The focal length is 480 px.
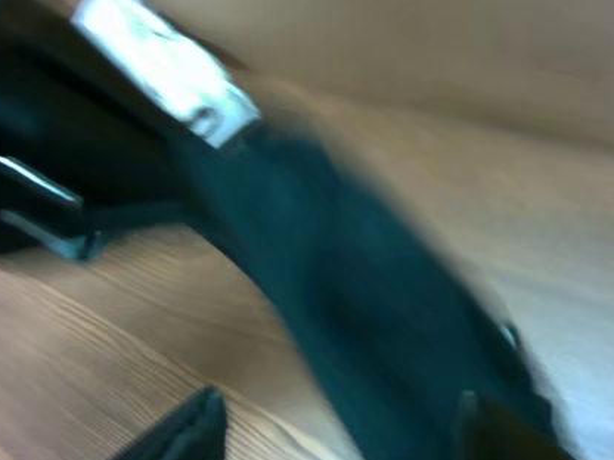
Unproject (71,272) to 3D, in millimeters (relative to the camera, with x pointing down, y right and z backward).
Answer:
(52, -290, -609)

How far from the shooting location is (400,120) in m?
0.564

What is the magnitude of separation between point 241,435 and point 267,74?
0.455 meters

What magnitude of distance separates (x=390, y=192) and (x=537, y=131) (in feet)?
0.547

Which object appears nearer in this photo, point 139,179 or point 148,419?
point 139,179

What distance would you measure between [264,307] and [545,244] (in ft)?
0.937

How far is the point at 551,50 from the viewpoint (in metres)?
0.388

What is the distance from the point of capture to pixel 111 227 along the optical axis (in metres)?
0.156

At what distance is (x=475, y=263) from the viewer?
45.4 cm

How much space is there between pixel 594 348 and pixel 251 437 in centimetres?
31.3

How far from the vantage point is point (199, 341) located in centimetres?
50.7

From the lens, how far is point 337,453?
41.2 centimetres

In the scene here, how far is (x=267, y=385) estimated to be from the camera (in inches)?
18.15

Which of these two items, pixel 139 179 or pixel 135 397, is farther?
pixel 135 397

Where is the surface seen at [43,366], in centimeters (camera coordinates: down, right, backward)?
(15.4, -29.5, -55.4)

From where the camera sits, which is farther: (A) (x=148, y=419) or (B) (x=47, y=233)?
(A) (x=148, y=419)

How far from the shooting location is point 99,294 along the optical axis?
57.8 centimetres
